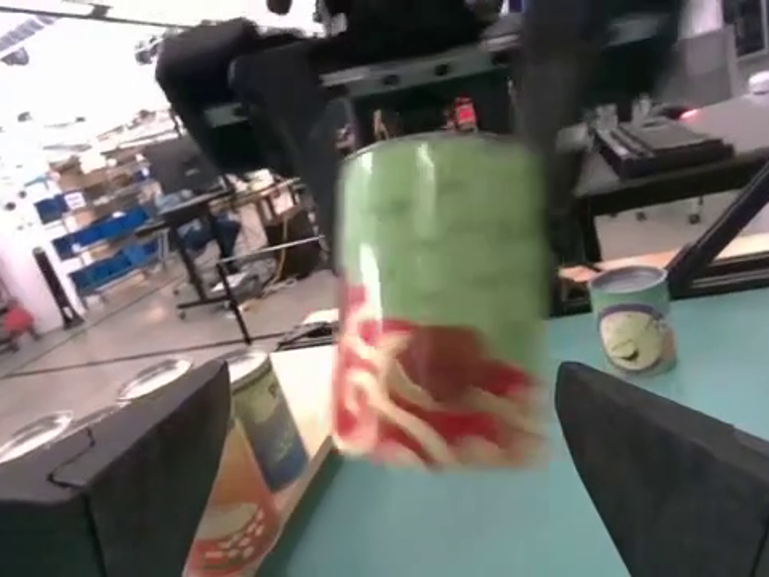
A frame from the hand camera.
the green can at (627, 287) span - 0.099 m
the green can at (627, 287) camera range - 0.447 m
